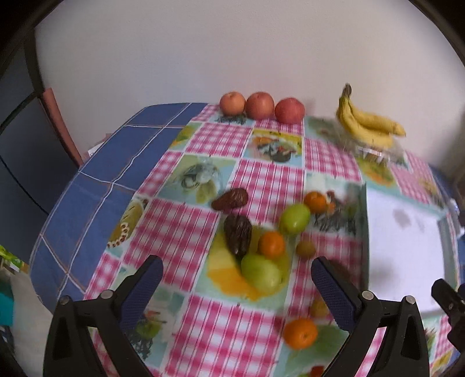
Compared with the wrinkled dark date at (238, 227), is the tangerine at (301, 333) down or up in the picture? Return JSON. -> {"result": "down"}
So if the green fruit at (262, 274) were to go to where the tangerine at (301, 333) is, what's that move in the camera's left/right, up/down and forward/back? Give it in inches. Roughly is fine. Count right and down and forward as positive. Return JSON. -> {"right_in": 2, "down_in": 2, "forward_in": -2}
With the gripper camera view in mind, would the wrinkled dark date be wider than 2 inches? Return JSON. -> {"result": false}
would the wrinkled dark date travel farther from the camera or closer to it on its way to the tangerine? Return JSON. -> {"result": "closer"}
